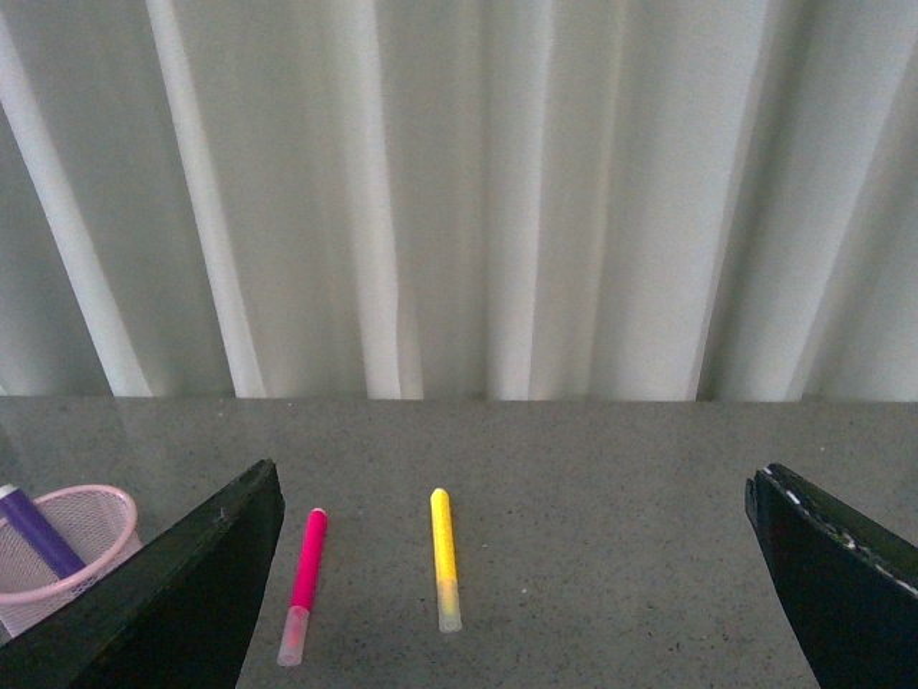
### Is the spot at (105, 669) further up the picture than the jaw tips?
No.

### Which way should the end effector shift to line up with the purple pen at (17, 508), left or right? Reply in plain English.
Left, I think.

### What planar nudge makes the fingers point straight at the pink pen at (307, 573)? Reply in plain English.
Slide 12.2 cm to the left and 28.5 cm down.

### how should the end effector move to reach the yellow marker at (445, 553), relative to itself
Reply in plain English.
The fingertips need to go 2.0 cm to the left, 28.2 cm down and 22.5 cm forward.

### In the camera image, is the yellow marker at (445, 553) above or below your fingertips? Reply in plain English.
In the camera image, the yellow marker at (445, 553) is below the fingertips.

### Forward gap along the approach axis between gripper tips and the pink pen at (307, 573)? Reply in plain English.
Looks like 20.7 cm.

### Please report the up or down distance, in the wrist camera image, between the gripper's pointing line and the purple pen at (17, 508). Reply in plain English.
Approximately 18.6 cm down.

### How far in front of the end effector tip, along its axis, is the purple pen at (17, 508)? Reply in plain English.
Roughly 17.4 cm.

